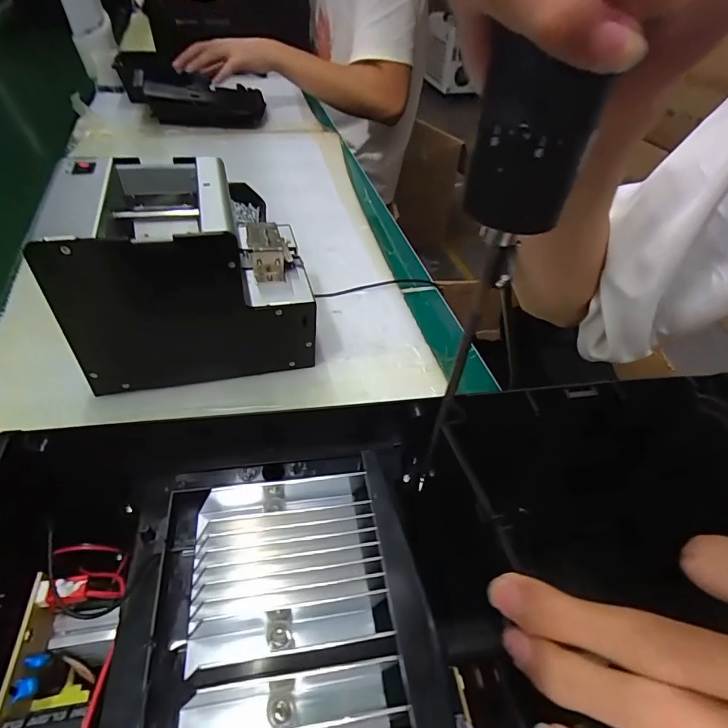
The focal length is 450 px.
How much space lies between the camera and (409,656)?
0.151m

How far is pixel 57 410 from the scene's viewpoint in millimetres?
357

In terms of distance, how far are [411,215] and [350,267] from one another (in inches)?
52.51

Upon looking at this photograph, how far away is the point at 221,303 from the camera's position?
13.13 inches

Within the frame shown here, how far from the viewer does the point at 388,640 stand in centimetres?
15.6

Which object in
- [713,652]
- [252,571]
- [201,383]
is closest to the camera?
[713,652]

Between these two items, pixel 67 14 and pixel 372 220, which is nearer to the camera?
pixel 372 220

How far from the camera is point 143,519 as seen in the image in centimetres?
20.3

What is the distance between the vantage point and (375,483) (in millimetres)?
192

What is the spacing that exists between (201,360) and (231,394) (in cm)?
3.7

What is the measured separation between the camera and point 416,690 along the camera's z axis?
14.3cm

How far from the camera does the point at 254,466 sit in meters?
0.223

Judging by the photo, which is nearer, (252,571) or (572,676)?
(572,676)

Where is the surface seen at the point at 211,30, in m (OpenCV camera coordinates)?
(-0.376, -0.821, 1.101)

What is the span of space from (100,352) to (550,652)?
1.087ft

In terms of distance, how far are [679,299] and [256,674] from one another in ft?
1.035

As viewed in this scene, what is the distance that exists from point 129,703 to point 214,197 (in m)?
0.302

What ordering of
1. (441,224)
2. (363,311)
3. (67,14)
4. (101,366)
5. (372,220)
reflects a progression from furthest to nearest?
1. (441,224)
2. (67,14)
3. (372,220)
4. (363,311)
5. (101,366)

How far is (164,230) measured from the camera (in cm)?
33.9

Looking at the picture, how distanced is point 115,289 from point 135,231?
0.189 ft

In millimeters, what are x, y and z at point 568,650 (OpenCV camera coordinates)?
(63, 88, 138)

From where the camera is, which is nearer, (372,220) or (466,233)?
(372,220)

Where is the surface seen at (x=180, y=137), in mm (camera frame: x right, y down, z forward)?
(-310, -382, 756)
